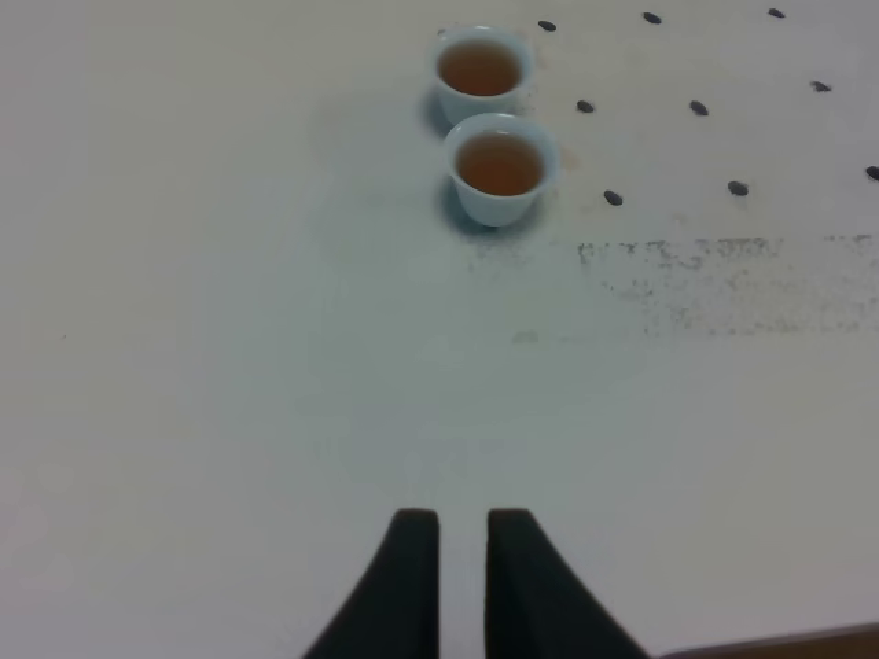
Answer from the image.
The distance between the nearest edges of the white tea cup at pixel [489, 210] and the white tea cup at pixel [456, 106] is 1.6 cm.
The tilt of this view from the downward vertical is 34 degrees.
